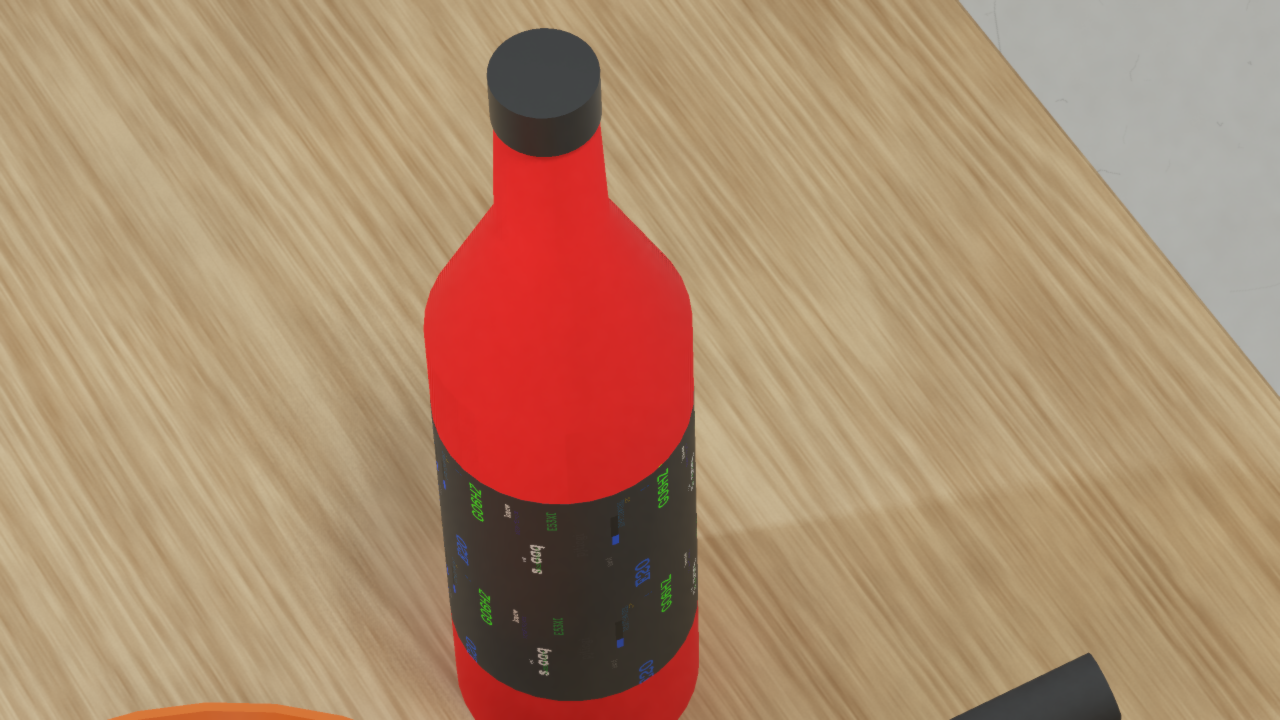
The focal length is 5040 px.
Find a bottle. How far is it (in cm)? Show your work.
Position in the image: (564, 421)
Edge pixels: (428, 378), (693, 371)
Span in pixels = √((693 − 428)² + (378 − 371)²) = 265 px
Actual span ≈ 7.5 cm
Distance = focal length × actual span / span in pixels = 5040 × 7.5 / 265 = 142.6 cm
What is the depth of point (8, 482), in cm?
161.7
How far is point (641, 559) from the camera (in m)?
1.467
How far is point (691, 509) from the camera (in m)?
1.484
